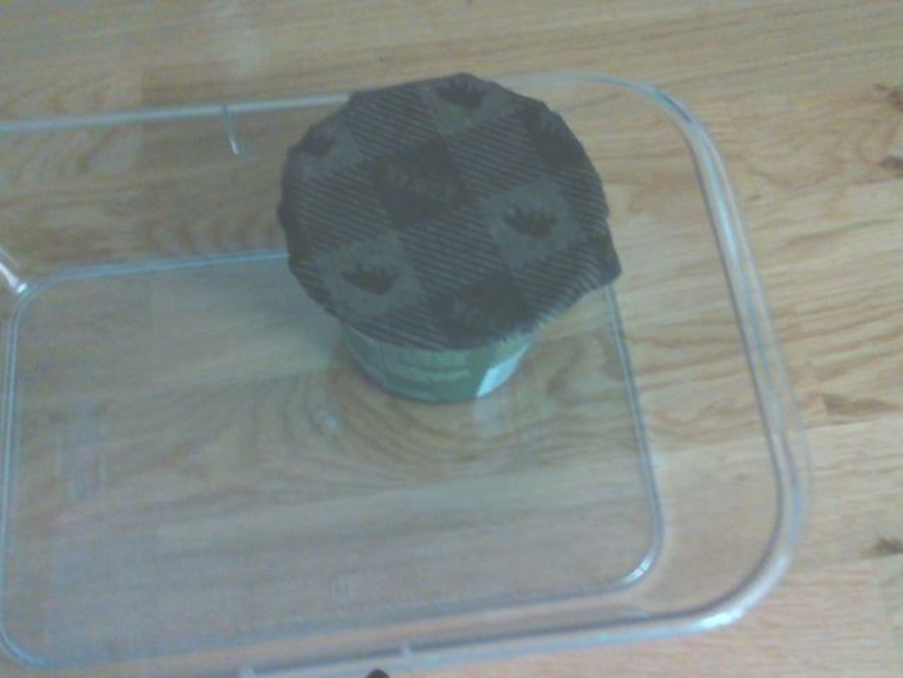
Checking the container near (764,424) against the cereal near (445,212), the farther from the camera turns out to be the container.
Width-wise, the cereal near (445,212) comes in at 9.2 cm.
A straight line from the cereal near (445,212) to the container near (764,424) would be 15.8 cm long.
